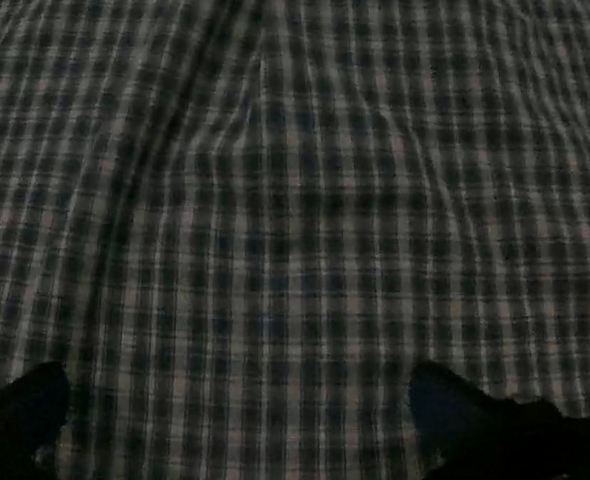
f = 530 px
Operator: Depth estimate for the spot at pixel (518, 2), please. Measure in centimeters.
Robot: 21.9 centimeters
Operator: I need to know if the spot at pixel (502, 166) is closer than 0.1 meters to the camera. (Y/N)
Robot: N
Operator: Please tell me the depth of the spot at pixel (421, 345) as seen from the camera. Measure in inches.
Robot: 7.1 inches
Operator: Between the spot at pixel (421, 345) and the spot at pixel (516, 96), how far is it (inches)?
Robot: 4.3 inches
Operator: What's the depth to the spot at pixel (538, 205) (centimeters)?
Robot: 19.1 centimeters
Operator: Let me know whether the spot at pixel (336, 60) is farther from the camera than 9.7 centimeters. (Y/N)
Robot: Y
